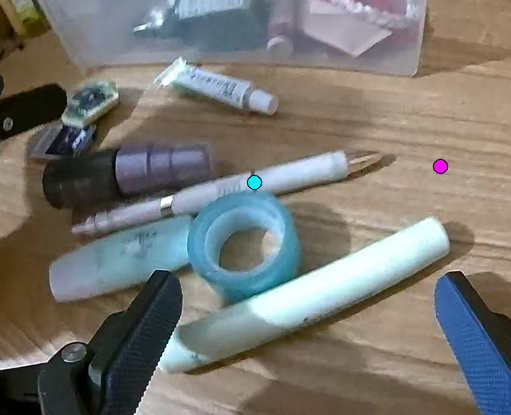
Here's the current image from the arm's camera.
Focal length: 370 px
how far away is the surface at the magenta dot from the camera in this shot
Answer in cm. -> 14.4
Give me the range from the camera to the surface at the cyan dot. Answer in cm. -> 15.0
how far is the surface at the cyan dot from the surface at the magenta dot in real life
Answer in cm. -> 8.0
